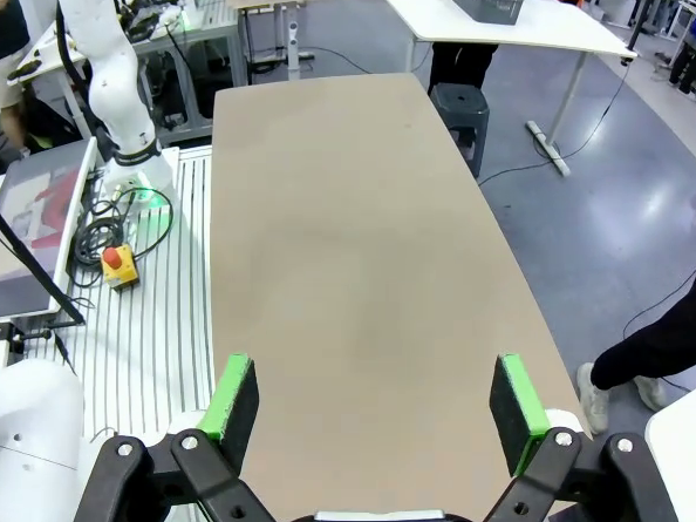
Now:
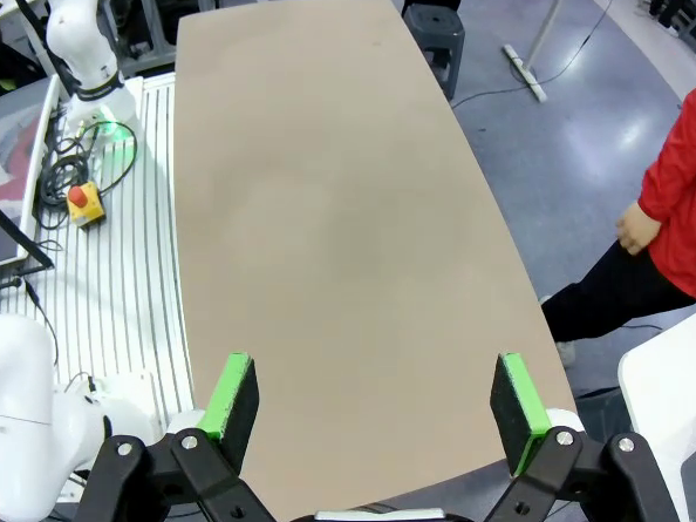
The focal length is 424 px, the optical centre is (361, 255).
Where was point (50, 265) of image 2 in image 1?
[82, 321]
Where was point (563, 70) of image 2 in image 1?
[585, 143]
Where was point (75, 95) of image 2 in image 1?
[113, 159]
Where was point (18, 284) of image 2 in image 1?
[47, 336]
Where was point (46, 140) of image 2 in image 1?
[82, 200]
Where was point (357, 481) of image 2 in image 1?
out of view
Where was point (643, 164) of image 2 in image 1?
[668, 232]
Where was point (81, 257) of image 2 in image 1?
[113, 317]
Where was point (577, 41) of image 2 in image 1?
[597, 113]
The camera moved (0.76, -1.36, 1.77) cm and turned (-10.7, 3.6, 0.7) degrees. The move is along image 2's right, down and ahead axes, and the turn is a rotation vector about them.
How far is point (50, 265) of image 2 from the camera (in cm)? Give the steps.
Match in image 1: (82, 321)
Lens distortion: too large to triangulate
Estimated depth ≈ 74.2 cm
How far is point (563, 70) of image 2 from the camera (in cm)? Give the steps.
Match in image 1: (585, 143)
Lens distortion: too large to triangulate
Estimated depth ≈ 243.5 cm
